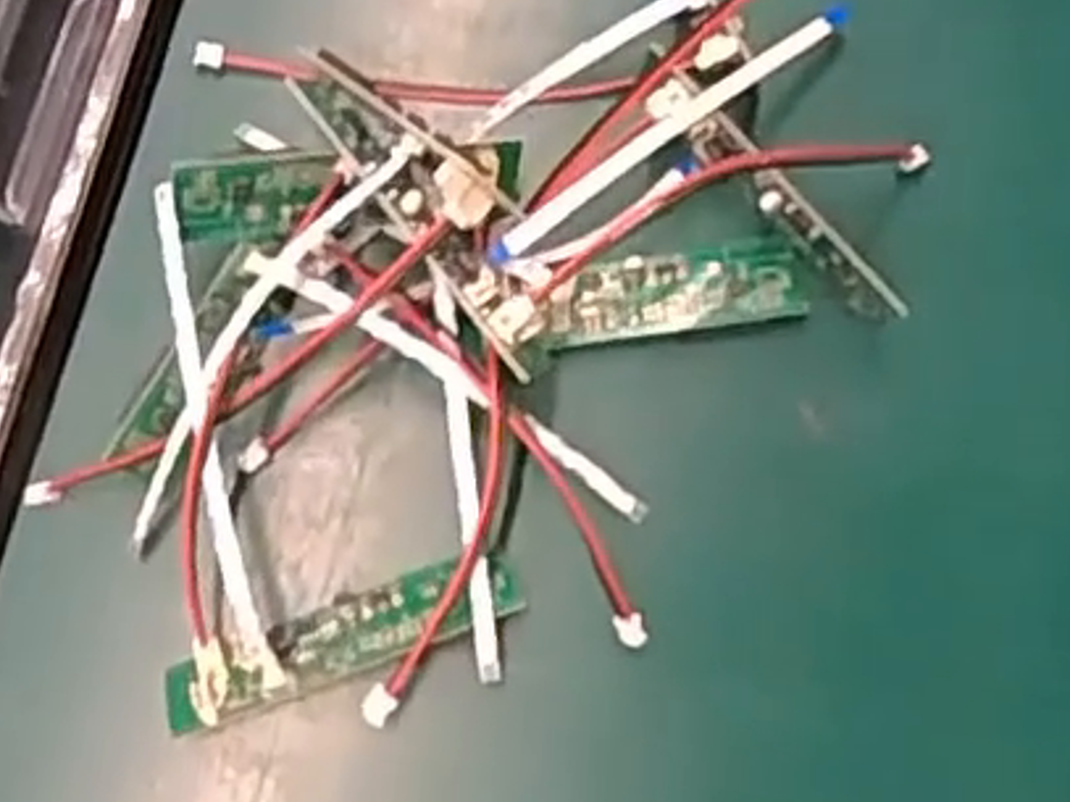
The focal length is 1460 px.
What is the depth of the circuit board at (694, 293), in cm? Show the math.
Opposite edges: (549, 312), (808, 275)
Actual span ≈ 6.2 cm
Apparent span = √((808 - 549)² + (312 - 275)²) = 262 px
Distance = focal length × actual span / apparent span = 1460 × 6.2 / 262 = 34.5 cm
